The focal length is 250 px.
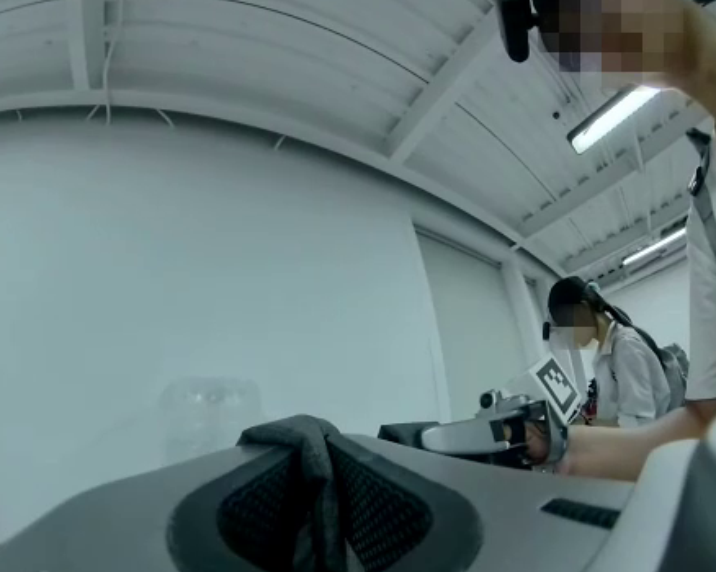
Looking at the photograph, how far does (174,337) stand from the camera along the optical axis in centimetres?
72.2

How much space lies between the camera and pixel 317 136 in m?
1.44

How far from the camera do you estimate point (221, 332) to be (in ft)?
2.70

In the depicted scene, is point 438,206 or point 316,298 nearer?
point 316,298

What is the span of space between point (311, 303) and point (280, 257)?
0.27 meters

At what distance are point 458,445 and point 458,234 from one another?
94.33 inches

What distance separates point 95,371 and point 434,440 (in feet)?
3.32

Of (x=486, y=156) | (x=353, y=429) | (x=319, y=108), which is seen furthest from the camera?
(x=486, y=156)

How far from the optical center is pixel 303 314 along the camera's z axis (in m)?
1.04

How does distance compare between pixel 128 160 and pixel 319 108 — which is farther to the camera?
pixel 319 108

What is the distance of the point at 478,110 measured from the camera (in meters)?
1.50

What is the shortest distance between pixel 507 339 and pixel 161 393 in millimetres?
2737

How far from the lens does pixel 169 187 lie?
0.98 m

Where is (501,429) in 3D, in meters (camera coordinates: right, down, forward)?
(0.136, 0.126, 0.193)

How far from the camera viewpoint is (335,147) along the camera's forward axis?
60.43 inches

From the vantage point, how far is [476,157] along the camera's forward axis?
73.19 inches

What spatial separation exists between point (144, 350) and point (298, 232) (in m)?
0.89

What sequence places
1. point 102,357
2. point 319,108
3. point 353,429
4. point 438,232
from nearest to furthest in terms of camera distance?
point 102,357
point 353,429
point 319,108
point 438,232

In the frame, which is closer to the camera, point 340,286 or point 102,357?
point 102,357

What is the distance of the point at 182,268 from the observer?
2.789 feet

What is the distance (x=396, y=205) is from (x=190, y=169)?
4.732ft

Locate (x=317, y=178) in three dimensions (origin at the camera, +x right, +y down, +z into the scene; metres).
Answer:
(-0.247, -0.711, 1.561)

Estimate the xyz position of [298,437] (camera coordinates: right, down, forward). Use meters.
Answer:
(-0.023, 0.061, 0.085)
